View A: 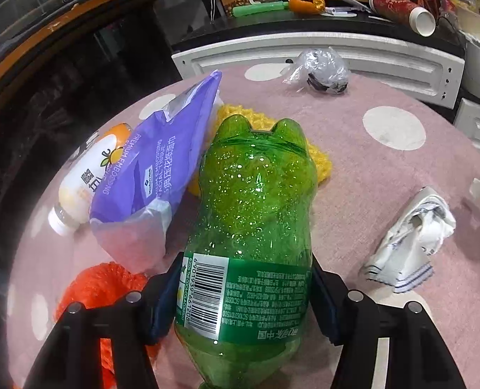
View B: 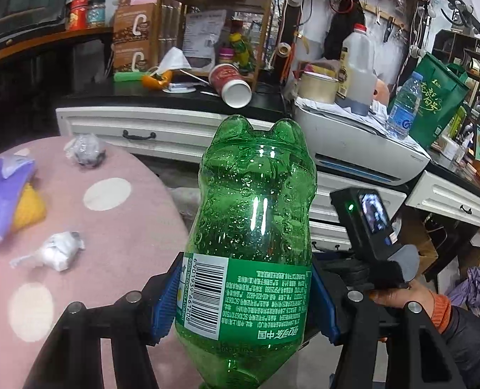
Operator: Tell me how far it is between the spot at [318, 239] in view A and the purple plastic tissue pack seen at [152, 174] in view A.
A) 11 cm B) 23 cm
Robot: A
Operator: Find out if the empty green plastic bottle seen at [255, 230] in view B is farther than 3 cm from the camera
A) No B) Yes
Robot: B
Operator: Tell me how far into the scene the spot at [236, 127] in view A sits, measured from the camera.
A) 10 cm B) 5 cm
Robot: A
